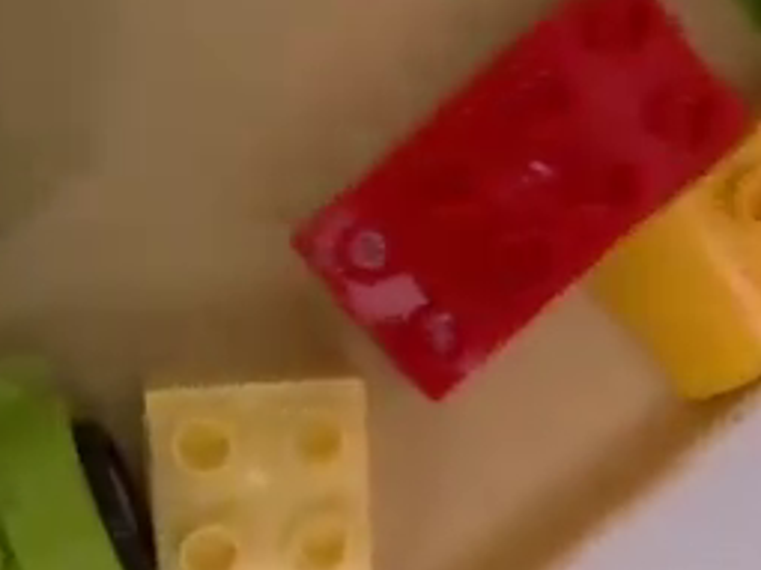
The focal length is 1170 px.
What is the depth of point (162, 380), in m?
0.18
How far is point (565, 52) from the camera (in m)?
0.17
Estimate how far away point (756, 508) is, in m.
0.21
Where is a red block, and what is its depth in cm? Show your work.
Position in the image: (601, 114)
Opposite edges: (359, 321), (684, 45)
Apparent size = √((684 − 359)² + (321 − 45)²) = 426 px
Real size ≈ 6.4 cm
Distance from the camera = focal length × real size / apparent size = 1170 × 6.4 / 426 = 17.6 cm
